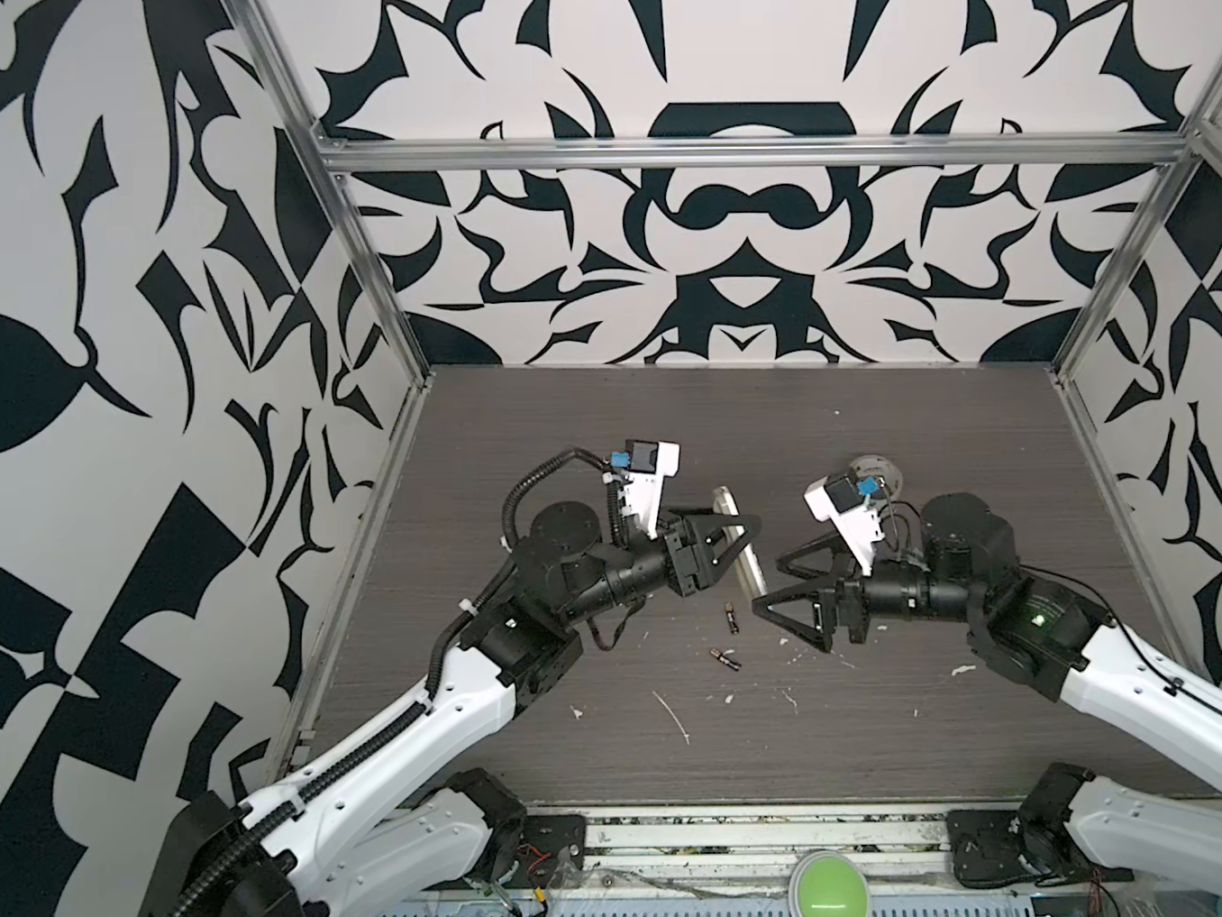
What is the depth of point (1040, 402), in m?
1.23
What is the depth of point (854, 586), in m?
0.59
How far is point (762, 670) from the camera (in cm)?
89.2
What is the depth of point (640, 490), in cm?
63.6
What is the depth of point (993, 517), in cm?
54.1
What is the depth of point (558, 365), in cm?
125.2
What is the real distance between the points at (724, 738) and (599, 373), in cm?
66.3
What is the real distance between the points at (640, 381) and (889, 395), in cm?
44.7
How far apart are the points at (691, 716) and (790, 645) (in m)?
0.16
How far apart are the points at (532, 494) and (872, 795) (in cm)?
57.1
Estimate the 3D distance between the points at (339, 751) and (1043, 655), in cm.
51.2
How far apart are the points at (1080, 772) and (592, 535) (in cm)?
53.6
